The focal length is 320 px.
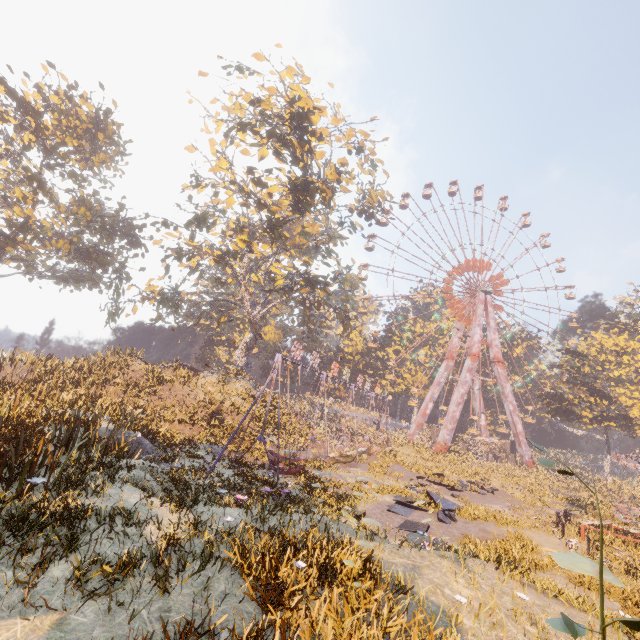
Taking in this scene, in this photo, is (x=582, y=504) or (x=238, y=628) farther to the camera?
(x=582, y=504)

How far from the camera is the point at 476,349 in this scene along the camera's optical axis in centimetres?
4959

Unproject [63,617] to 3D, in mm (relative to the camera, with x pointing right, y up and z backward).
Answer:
(-2982, -3459, -3721)

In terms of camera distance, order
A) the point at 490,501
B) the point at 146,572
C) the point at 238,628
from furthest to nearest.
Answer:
the point at 490,501, the point at 146,572, the point at 238,628

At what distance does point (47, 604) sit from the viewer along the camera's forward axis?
375 centimetres

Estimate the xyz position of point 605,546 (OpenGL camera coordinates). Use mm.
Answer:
(12184, -9666, -13656)

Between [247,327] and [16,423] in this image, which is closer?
[16,423]

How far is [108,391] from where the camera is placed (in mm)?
23203

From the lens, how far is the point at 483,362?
77.9 m

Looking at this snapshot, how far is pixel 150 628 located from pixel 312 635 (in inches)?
78.0

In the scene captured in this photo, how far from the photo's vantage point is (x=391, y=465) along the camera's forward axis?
27.8m

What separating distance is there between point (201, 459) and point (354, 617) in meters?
14.5

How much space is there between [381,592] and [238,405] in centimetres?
2359

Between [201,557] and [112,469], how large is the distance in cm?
526

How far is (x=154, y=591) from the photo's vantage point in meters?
4.46

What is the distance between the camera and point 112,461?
928cm

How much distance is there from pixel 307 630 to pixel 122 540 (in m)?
3.67

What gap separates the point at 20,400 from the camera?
53.9ft

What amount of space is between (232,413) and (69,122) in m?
35.7

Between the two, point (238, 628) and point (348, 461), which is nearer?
point (238, 628)

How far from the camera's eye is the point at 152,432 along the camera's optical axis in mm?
18000

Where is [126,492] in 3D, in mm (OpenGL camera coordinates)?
(-4360, -3887, -7211)

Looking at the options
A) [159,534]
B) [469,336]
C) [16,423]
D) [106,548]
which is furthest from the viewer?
[469,336]
